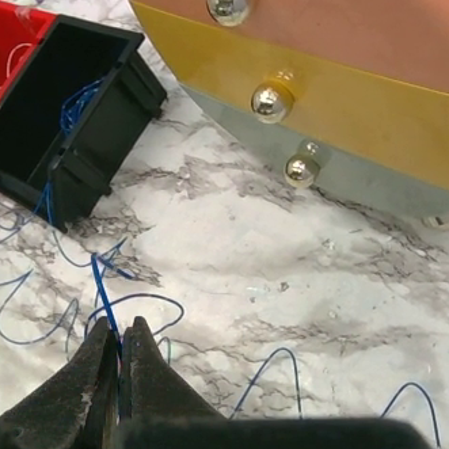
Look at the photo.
Turning the photo upside down by flipping it top to bottom, on which side would the black bin at (31, 156) appear, right or left?
Answer:
Left
Would a gripper nudging the black bin at (31, 156) straight to the image's closest side edge push it left or right?
Answer:
Left
